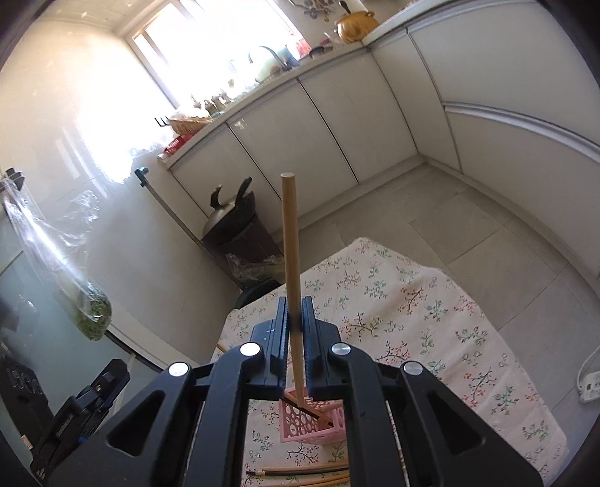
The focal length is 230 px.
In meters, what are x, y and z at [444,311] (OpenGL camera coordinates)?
(0.245, -0.105, -0.312)

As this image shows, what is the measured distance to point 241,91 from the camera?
1.351m

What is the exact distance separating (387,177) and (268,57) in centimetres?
105.1

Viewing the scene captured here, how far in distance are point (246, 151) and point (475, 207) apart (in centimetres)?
107.9

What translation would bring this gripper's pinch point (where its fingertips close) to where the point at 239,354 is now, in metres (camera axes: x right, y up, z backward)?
(-0.022, -0.003, 0.053)

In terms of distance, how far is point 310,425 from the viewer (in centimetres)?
26.0

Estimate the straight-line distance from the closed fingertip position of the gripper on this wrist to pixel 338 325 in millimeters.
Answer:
311

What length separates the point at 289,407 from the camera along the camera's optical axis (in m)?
0.256

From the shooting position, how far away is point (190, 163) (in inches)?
41.82

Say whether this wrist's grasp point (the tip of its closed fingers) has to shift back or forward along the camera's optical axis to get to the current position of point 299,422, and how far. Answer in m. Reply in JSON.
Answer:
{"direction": "forward", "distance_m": 0.121}

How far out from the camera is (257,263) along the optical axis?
3.461ft

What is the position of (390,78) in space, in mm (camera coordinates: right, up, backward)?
(457, 821, -823)

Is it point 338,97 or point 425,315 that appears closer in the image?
point 425,315

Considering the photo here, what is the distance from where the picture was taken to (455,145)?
710mm

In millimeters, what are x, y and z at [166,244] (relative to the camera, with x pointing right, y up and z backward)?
(-530, 15, -839)

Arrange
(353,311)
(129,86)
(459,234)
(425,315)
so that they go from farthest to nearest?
(129,86), (459,234), (353,311), (425,315)

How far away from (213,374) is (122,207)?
885 mm

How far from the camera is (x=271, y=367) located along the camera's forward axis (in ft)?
0.248

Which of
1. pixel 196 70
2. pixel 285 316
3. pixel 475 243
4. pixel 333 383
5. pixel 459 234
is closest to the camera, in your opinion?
pixel 333 383

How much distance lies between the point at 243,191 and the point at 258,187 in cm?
36.7

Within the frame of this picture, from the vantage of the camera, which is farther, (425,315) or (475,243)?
(475,243)

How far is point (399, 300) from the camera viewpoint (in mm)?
378

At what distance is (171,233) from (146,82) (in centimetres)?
135.4

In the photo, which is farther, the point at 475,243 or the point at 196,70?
the point at 196,70

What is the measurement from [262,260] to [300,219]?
0.358m

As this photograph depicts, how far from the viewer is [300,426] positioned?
9.60 inches

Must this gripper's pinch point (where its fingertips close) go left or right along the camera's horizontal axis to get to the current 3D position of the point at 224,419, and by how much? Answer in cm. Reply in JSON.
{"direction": "left", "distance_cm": 2.0}
